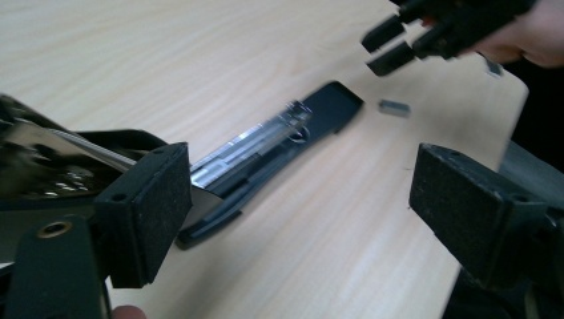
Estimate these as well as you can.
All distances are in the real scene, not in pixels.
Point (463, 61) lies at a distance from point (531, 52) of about 223 mm.
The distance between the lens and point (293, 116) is 237 mm.
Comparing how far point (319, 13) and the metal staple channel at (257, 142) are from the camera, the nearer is the metal staple channel at (257, 142).
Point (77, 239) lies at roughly 61 mm from the camera.
